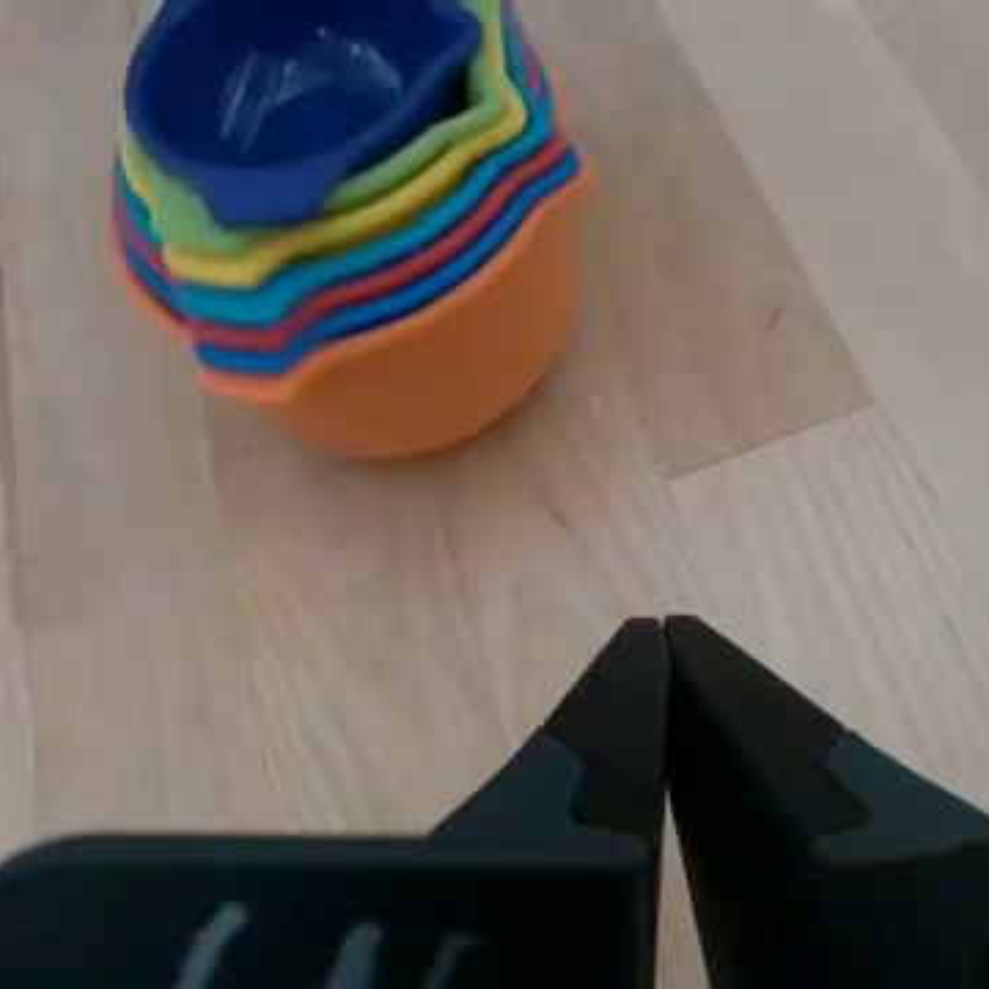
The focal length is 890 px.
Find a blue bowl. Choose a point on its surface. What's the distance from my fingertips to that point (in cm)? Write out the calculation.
Where the fingertips would meet: at (656, 647), depth ≈ 10.9 cm
Blue bowl: at (281, 86), depth ≈ 15.6 cm
Ahead = object depth - fingertip depth = 15.6 - 10.9 = 4.7 cm
Right of the fingertips ≈ -6.1 cm
Down from the fingertips ≈ -9.1 cm
Distance = sqrt(ahead^2 + right^2 + down^2) = sqrt(4.7^2 + (-6.1)^2 + (-9.1)^2) = 11.9 cm
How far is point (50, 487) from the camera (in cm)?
19.9
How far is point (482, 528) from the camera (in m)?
0.183
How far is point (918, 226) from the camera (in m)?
0.199
